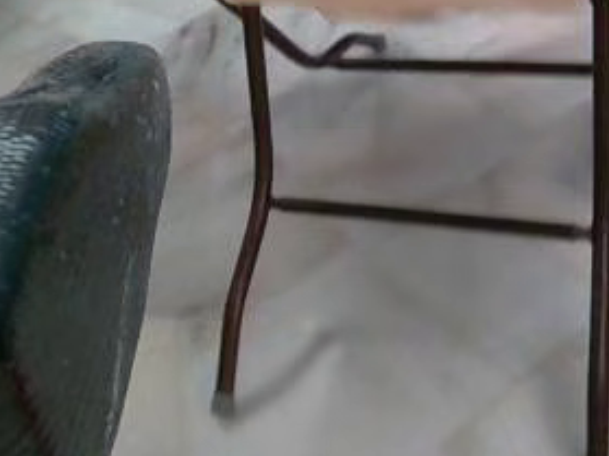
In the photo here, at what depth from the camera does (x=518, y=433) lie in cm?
92.0

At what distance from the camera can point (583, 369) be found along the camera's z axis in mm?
938

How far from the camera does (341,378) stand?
103.8 cm

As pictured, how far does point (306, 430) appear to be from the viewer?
1006mm

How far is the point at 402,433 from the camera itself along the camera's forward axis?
962 millimetres

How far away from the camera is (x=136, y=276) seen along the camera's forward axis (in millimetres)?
90

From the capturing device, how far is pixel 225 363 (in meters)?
0.986

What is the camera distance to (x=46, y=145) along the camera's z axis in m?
0.068

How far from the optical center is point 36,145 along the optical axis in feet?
0.221
